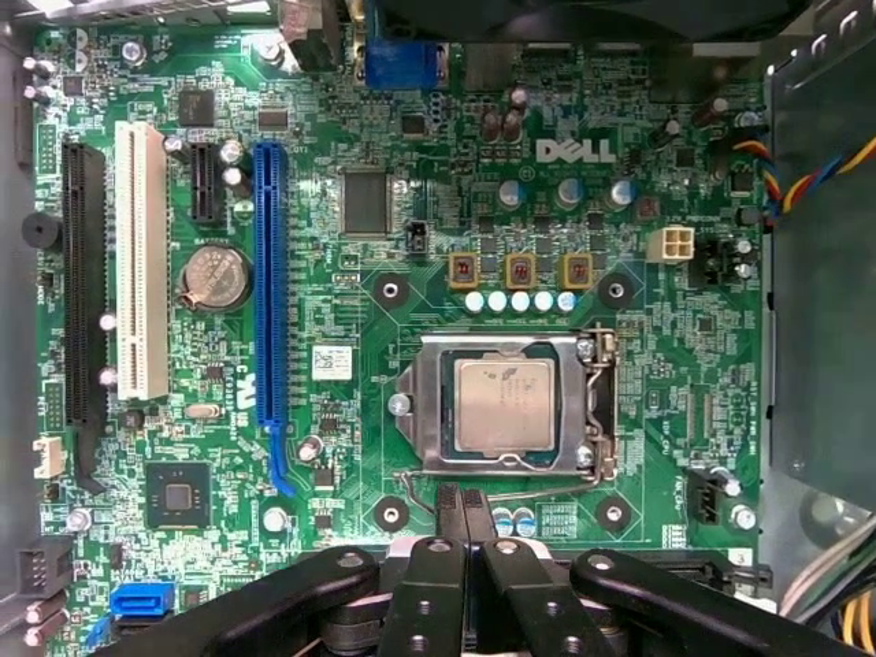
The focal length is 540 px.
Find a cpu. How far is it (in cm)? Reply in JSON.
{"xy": [503, 408], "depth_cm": 17.5}
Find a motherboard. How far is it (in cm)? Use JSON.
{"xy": [342, 440], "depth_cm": 18.1}
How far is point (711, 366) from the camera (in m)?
0.18
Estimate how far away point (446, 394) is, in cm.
17.7
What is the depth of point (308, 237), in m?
0.18
